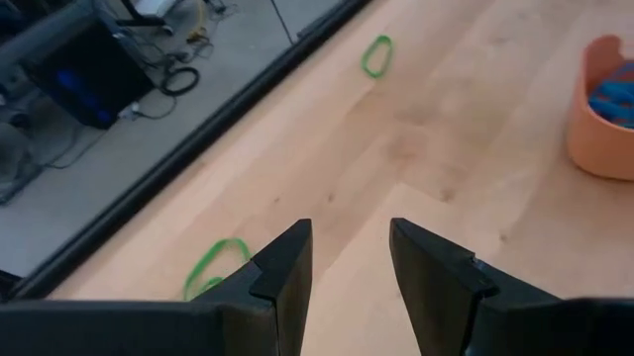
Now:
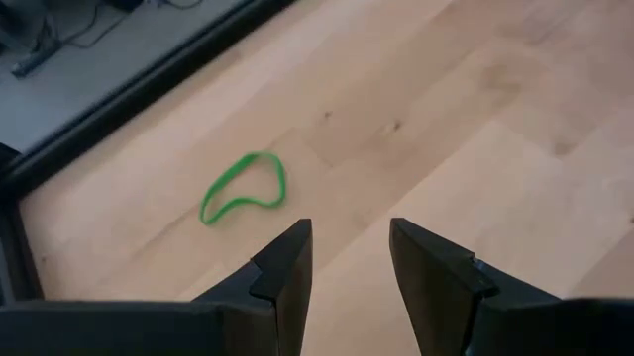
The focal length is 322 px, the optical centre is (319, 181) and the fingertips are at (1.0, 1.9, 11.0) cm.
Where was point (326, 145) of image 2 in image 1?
[278, 224]
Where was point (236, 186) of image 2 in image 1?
[210, 269]
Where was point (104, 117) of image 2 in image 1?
[96, 233]
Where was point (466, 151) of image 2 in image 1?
[382, 209]
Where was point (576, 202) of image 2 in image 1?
[463, 232]
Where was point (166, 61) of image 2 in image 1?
[145, 179]
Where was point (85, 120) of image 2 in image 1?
[78, 240]
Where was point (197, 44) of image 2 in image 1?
[173, 158]
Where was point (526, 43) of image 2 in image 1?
[414, 123]
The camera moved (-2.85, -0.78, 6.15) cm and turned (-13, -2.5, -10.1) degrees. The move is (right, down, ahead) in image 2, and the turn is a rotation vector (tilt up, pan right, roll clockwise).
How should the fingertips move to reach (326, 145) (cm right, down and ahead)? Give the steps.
Same point in image 1: (278, 224)
Lens distortion: small
Without the rotation = (278, 224) rotated by (13, 2.5, 10.1) degrees = (292, 144)
Disparity in x = 292 - 326 = -34 px
Pixels from centre = 292 - 319 = -27 px
Depth = (focal length × move right - pixels from centre × move ahead) / disparity = (322 × (-2.85) - (-27) × 6.15) / (-34) = (-917.7 - (-166.05)) / (-34) = -751.65 / (-34) = 22.1 cm
Right of the camera = (x - centre x) × depth / focal length = (326 - 319) × 22.1 / 322 = 0.5 cm
Down from the camera = (y - centre y) × depth / focal length = (145 - 181) × 22.1 / 322 = -2.5 cm
Offset = (right, down, depth) - fingertips = (0.5, -2.5, 22.1) - (1.0, 1.9, 11.0) = (-0.5, -4.4, 11.1) cm
Is that point where the fingertips would close? no
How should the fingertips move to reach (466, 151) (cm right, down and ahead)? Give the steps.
Same point in image 1: (382, 209)
Lens distortion: small
Without the rotation = (382, 209) rotated by (13, 2.5, 10.1) degrees = (397, 148)
Disparity in x = 397 - 466 = -69 px
Pixels from centre = 397 - 319 = 78 px
Depth = (focal length × move right - pixels from centre × move ahead) / disparity = (322 × (-2.85) - 78 × 6.15) / (-69) = (-917.7 - 479.7) / (-69) = -1397.4 / (-69) = 20.3 cm
Right of the camera = (x - centre x) × depth / focal length = (466 - 319) × 20.3 / 322 = 9.3 cm
Down from the camera = (y - centre y) × depth / focal length = (151 - 181) × 20.3 / 322 = -1.9 cm
Offset = (right, down, depth) - fingertips = (9.3, -1.9, 20.3) - (1.0, 1.9, 11.0) = (8.3, -3.8, 9.3) cm
Is that point where the fingertips would close? no
